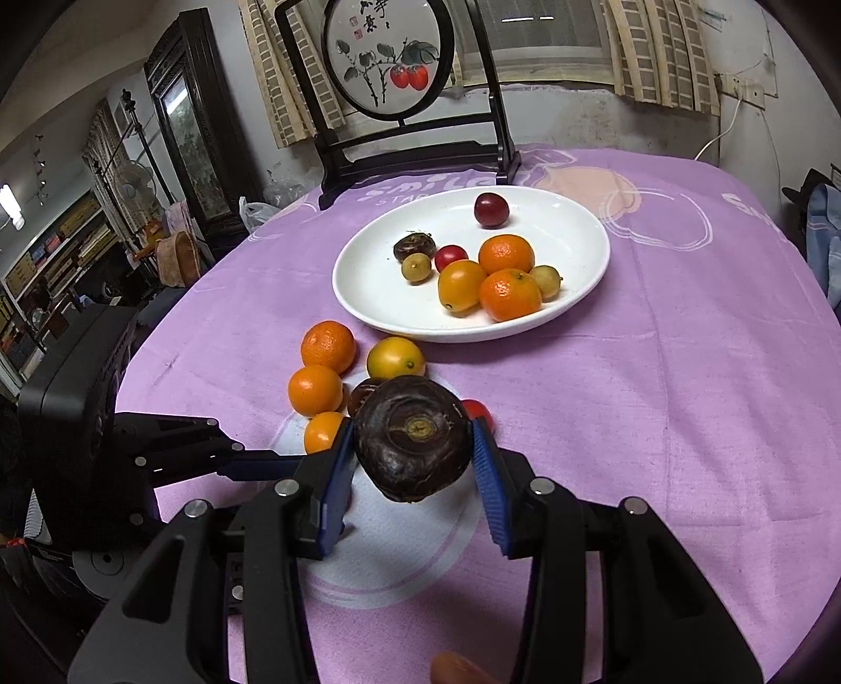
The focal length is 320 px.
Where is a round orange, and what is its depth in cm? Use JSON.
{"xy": [509, 293], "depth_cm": 20.3}
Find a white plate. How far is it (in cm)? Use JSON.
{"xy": [567, 238], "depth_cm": 27.4}
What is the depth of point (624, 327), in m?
0.20
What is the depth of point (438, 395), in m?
0.12
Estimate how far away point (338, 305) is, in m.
0.31
